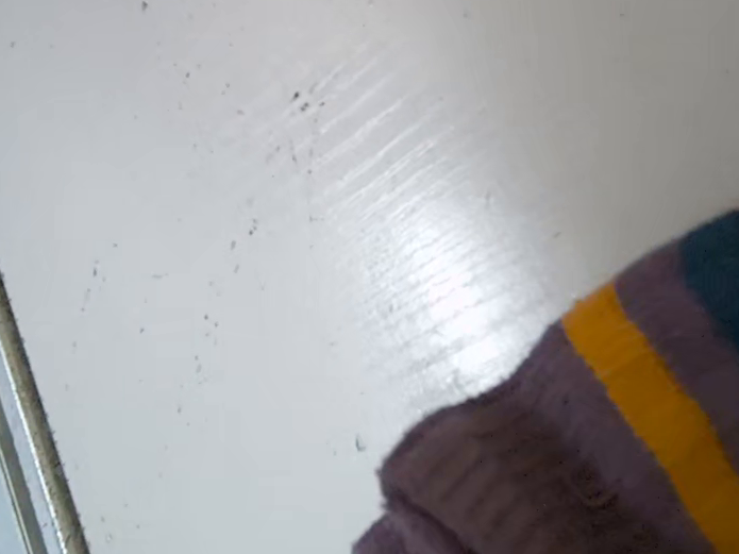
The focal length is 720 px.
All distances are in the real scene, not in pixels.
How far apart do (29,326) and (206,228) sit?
0.259 ft

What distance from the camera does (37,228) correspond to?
8.13 inches

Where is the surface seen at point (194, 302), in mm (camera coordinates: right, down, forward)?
(-43, 6, 173)

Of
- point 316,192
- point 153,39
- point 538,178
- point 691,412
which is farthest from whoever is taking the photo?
point 153,39

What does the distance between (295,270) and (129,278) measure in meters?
0.055

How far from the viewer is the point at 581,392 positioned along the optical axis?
109 millimetres

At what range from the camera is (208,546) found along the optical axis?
173 mm

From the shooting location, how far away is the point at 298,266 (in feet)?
0.510

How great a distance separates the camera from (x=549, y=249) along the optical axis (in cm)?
12.6

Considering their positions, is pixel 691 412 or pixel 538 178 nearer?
pixel 691 412

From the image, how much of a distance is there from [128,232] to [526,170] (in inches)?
4.24

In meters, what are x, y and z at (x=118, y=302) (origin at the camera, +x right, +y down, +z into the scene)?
(-0.067, 0.006, 0.188)

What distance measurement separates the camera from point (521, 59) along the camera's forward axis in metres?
0.128

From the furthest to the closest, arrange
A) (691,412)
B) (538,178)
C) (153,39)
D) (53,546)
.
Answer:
(53,546)
(153,39)
(538,178)
(691,412)

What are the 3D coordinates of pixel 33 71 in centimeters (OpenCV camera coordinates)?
(-9.7, -5.6, 20.5)

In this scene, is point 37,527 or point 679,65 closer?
point 679,65

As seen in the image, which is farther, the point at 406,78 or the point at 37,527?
the point at 37,527

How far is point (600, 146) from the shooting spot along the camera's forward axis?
0.398 feet

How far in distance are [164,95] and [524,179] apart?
0.096 metres

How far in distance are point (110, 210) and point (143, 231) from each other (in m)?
0.014

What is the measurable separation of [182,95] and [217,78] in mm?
12

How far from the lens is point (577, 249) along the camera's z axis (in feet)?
0.405

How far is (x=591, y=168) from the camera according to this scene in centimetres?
12.2
